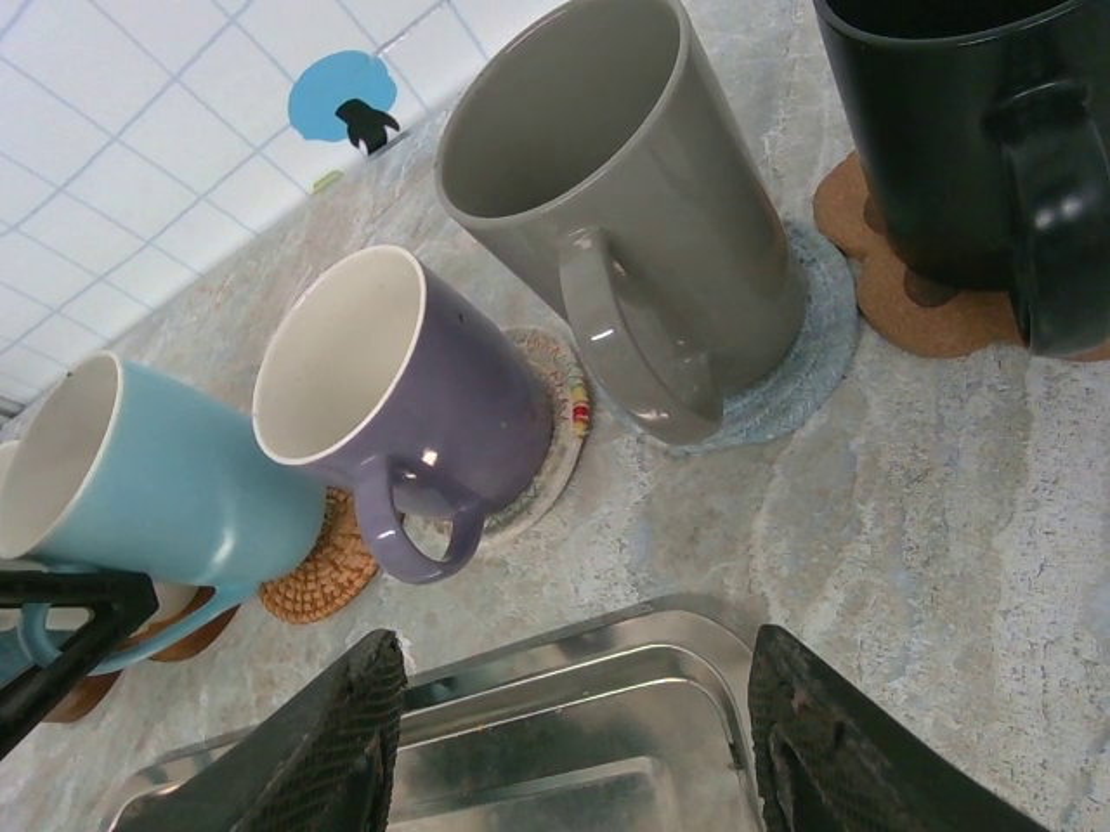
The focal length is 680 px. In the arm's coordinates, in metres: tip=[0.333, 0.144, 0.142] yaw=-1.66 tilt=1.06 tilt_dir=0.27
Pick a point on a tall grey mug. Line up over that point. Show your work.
Tall grey mug: at (630, 181)
Where the gripper would land: (824, 728)
Gap right in the image ≈ 0.005 m (measured parallel to the ground, though from here the point appears left of the landing spot)
Gap up in the image ≈ 0.111 m
Image right, in the arm's axes = (cos(yaw), sin(yaw)) = (cos(-1.66), sin(-1.66)) = (-0.089, -0.996)
Image up, in the arm's axes = (-sin(yaw), cos(yaw)) = (0.996, -0.089)
Move = gap right × image right + gap up × image up = 0.005 × (-0.089, -0.996) + 0.111 × (0.996, -0.089) = (0.110, -0.015) m
Goal = tip + move = (0.333, 0.144) + (0.110, -0.015) = (0.443, 0.129) m
Distance to move = √(0.110² + (-0.015)²) = 0.111 m
Already lined up (within 0.02 m)? 0.111 ≥ 0.02, so no
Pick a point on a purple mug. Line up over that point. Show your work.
Purple mug: at (394, 394)
Where the gripper would land: (824, 728)
Gap right in the image ≈ -0.089 m
Gap up in the image ≈ 0.092 m
Image right, in the arm's axes = (cos(yaw), sin(yaw)) = (cos(-1.66), sin(-1.66)) = (-0.089, -0.996)
Image up, in the arm's axes = (-sin(yaw), cos(yaw)) = (0.996, -0.089)
Move = gap right × image right + gap up × image up = -0.089 × (-0.089, -0.996) + 0.092 × (0.996, -0.089) = (0.100, 0.080) m
Goal = tip + move = (0.333, 0.144) + (0.100, 0.080) = (0.433, 0.224) m
Distance to move = √(0.100² + 0.080²) = 0.128 m
Already lined up (within 0.02 m)? 0.128 ≥ 0.02, so no
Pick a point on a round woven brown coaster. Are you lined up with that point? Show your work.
Round woven brown coaster: at (340, 567)
Where the gripper would land: (824, 728)
Gap right in the image ≈ -0.209 m
Gap up in the image ≈ 0.079 m
Image right, in the arm's axes = (cos(yaw), sin(yaw)) = (cos(-1.66), sin(-1.66)) = (-0.089, -0.996)
Image up, in the arm's axes = (-sin(yaw), cos(yaw)) = (0.996, -0.089)
Move = gap right × image right + gap up × image up = -0.209 × (-0.089, -0.996) + 0.079 × (0.996, -0.089) = (0.097, 0.201) m
Goal = tip + move = (0.333, 0.144) + (0.097, 0.201) = (0.430, 0.345) m
Distance to move = √(0.097² + 0.201²) = 0.223 m
Lined up (within 0.02 m)? 0.223 ≥ 0.02, so no
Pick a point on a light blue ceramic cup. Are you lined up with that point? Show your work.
Light blue ceramic cup: at (136, 475)
Where the gripper would land: (824, 728)
Gap right in the image ≈ -0.192 m
Gap up in the image ≈ 0.081 m
Image right, in the arm's axes = (cos(yaw), sin(yaw)) = (cos(-1.66), sin(-1.66)) = (-0.089, -0.996)
Image up, in the arm's axes = (-sin(yaw), cos(yaw)) = (0.996, -0.089)
Move = gap right × image right + gap up × image up = -0.192 × (-0.089, -0.996) + 0.081 × (0.996, -0.089) = (0.098, 0.184) m
Goal = tip + move = (0.333, 0.144) + (0.098, 0.184) = (0.431, 0.328) m
Distance to move = √(0.098² + 0.184²) = 0.208 m
Lined up (within 0.02 m)? 0.208 ≥ 0.02, so no
